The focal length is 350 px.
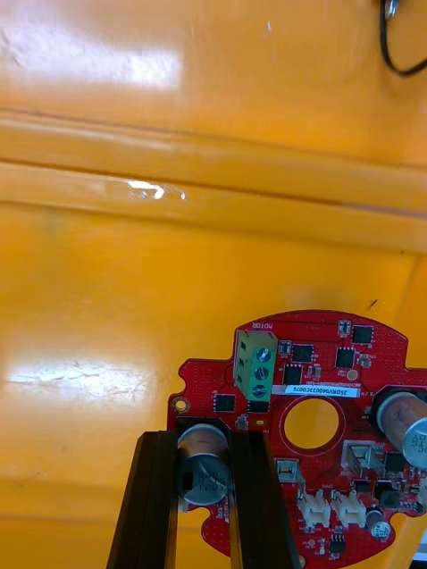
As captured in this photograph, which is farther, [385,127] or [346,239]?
[385,127]

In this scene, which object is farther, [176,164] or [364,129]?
[364,129]

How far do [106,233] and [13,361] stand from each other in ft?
0.38

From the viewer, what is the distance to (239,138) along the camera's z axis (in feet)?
0.63

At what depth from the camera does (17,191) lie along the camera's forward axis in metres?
0.14

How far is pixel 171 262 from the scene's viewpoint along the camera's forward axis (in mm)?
215

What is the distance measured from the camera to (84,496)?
0.931 feet

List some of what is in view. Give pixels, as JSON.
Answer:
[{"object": "board", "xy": [306, 391]}]

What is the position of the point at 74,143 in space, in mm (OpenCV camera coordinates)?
(-52, -53, 129)

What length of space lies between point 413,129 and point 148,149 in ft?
0.50

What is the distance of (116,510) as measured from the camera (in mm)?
290

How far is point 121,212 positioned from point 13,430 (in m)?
0.21

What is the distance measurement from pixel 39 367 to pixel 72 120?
162 mm

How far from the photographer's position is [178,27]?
17.1 centimetres

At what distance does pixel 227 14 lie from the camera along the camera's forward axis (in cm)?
17.0

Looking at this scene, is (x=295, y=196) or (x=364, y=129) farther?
(x=364, y=129)

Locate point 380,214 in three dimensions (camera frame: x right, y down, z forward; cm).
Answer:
(6.7, -2.8, 14.3)

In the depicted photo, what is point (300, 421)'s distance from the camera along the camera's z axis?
0.26 meters
